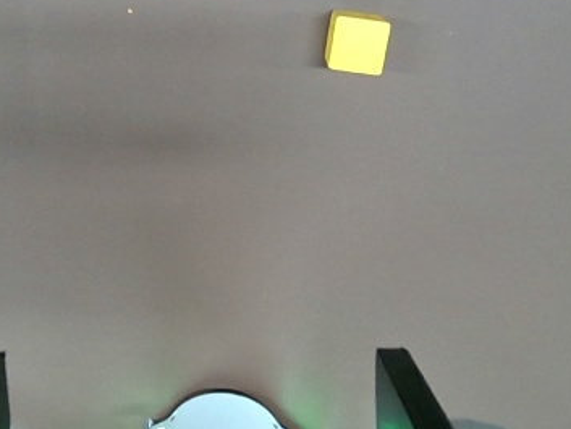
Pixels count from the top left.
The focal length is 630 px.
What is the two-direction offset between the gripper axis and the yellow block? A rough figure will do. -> right by 12 centimetres / up by 10 centimetres
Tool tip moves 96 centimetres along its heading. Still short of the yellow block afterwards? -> nope
